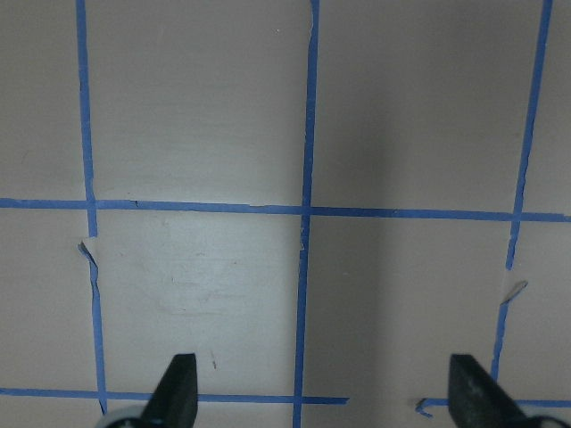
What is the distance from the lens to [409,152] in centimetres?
45.8

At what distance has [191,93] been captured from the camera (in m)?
0.442

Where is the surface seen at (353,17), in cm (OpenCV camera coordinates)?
(6.7, -20.5, 43.0)

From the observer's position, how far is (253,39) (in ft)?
1.419

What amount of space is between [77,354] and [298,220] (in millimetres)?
314

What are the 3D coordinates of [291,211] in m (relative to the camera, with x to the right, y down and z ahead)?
(0.002, -0.002, 0.469)

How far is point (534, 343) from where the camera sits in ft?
1.659

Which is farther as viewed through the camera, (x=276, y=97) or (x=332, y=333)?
(x=332, y=333)

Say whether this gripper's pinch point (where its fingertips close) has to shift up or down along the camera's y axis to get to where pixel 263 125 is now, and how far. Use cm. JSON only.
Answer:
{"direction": "up", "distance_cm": 15.4}

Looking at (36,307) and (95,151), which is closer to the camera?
(95,151)

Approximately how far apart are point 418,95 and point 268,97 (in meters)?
0.162

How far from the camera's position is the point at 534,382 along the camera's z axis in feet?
1.692

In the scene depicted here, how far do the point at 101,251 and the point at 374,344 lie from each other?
0.341 metres

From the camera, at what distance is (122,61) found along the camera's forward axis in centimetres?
43.4

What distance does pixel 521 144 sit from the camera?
0.458 metres

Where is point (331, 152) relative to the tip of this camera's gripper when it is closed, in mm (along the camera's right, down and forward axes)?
(35, -126, 296)

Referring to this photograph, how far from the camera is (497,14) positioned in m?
0.432

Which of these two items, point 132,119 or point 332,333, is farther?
point 332,333

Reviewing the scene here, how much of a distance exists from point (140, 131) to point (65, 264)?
0.179m

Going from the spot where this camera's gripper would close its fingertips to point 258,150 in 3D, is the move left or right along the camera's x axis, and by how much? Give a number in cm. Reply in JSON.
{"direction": "left", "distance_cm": 4.6}

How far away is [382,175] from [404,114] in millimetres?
70

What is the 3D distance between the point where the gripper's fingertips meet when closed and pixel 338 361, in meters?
0.369

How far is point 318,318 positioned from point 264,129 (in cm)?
23.0

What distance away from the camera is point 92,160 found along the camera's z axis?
1.490 feet

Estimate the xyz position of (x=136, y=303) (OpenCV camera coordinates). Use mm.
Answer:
(-180, 107, 487)
